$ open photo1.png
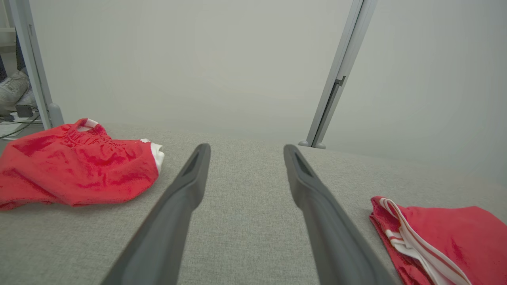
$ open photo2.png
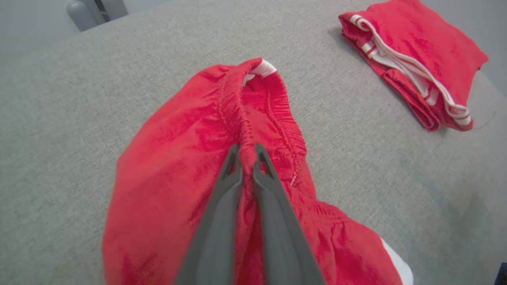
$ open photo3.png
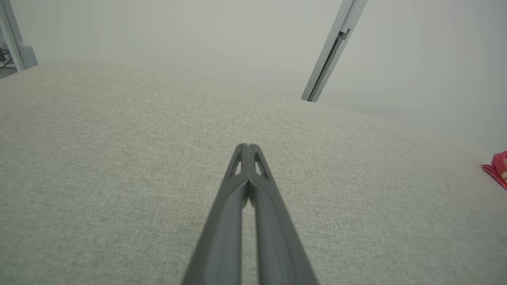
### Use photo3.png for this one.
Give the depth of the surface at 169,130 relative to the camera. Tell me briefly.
About 231 millimetres from the camera.

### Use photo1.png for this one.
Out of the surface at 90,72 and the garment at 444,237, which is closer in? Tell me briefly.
The garment at 444,237, it seems.

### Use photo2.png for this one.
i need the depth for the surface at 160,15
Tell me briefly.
Close to 226 millimetres.

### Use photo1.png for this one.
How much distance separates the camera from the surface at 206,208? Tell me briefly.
Maybe 243 millimetres.

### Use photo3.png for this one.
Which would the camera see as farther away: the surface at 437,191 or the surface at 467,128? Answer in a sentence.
The more distant is the surface at 467,128.

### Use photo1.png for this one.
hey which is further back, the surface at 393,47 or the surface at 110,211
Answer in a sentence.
The surface at 393,47 is further away.

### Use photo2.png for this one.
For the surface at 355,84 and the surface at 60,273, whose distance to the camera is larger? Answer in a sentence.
The surface at 355,84 is further away.

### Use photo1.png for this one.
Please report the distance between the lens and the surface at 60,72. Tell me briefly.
665 millimetres, roughly.

